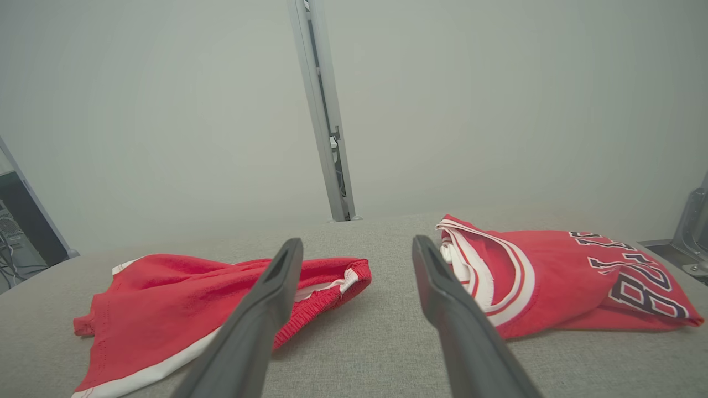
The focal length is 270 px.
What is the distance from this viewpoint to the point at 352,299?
26.8cm

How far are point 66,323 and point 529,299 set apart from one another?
0.525 metres

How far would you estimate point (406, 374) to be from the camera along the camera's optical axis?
0.208 m

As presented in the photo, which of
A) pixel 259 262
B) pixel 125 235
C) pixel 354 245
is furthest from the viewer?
pixel 125 235

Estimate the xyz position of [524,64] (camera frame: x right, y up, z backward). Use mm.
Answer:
(383, 303, -604)

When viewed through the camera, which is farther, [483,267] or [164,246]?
[164,246]

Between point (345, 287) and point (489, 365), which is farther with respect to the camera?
point (345, 287)

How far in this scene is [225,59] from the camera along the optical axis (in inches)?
25.43

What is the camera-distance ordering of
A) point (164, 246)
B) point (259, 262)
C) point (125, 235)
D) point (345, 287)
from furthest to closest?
point (125, 235), point (164, 246), point (259, 262), point (345, 287)

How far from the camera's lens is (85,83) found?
2.250 ft

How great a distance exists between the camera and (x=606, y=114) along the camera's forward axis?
62.3 cm

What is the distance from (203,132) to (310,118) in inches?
11.41

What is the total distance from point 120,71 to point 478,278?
0.911 metres

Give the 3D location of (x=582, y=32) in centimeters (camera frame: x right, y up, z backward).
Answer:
(49.4, 36.1, -56.6)

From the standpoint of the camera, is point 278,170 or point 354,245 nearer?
point 354,245

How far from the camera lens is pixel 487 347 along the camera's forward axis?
0.209 feet

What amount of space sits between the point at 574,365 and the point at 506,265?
0.092 m

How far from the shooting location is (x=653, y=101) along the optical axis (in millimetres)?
599

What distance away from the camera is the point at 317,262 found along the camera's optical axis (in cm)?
27.0

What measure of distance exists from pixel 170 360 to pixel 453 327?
0.272 meters

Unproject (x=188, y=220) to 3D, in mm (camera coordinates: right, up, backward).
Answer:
(-499, -64, -825)

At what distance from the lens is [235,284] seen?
0.875 ft

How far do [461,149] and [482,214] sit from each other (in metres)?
0.286
